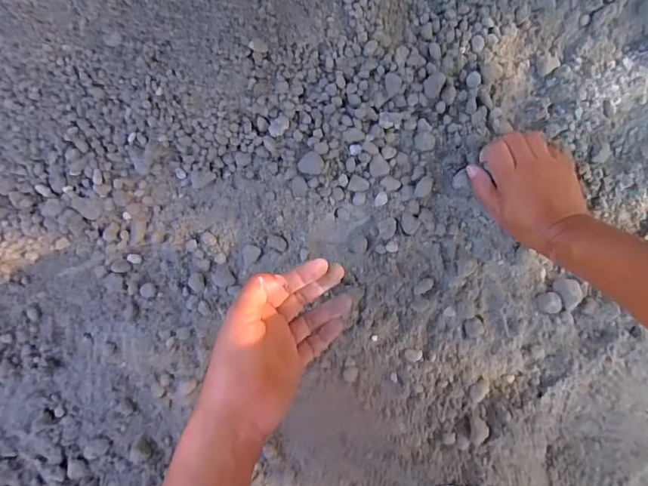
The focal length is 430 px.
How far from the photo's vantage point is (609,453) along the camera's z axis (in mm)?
455

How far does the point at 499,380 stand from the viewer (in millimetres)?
478

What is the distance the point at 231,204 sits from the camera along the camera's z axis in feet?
1.601

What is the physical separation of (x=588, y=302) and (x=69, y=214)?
1.924 ft

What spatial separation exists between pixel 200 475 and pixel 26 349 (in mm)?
344

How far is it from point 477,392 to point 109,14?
0.532 m

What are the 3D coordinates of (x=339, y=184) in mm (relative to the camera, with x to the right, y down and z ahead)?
(17, -65, 484)

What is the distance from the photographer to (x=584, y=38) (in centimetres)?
50.5

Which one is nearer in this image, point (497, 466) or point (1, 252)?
point (497, 466)

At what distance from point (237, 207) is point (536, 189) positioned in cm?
31.3

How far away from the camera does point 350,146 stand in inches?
19.18

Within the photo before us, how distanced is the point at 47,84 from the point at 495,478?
619 mm

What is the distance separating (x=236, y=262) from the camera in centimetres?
49.2

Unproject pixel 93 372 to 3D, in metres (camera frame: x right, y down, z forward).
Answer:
(-0.260, 0.146, 0.491)

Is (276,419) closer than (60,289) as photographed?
Yes

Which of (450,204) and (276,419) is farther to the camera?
(450,204)

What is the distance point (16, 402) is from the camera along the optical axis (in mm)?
489

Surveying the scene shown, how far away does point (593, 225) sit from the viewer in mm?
396

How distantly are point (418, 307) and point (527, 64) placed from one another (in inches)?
12.32

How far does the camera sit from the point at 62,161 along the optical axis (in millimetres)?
481

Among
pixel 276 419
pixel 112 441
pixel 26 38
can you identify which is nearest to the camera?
pixel 276 419

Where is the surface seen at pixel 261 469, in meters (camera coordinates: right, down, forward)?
(-0.067, 0.244, 0.468)

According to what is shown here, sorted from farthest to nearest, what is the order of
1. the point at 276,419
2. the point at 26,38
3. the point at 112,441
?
the point at 112,441 → the point at 26,38 → the point at 276,419
